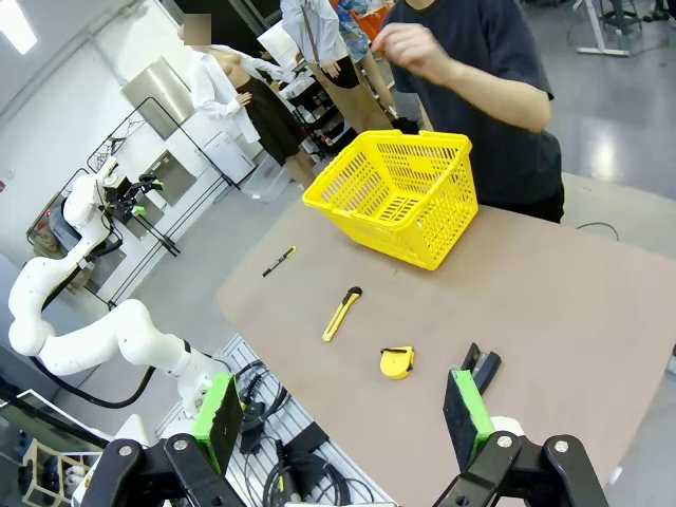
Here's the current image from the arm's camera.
> If you measured from the camera, would pixel column 508, row 393 or pixel column 319, row 166 be closer? Tell me briefly.
Should be pixel column 508, row 393.
> So how far away from us is pixel column 381, row 163 in this picture, in meters? Tell me briefly.
It's about 1.0 m away.
> Range to pixel column 33, row 450, in meters? Tell me briefly.
The camera is 2.2 m from pixel column 33, row 450.
> Along the viewing direction, how far away is pixel column 341, row 392, in meters? Tell me briefly.
Roughly 0.7 m from the viewpoint.
> Which one is closer to the lens, pixel column 293, row 222 or pixel column 141, row 262, in this image? Tell me briefly.
Looks like pixel column 293, row 222.
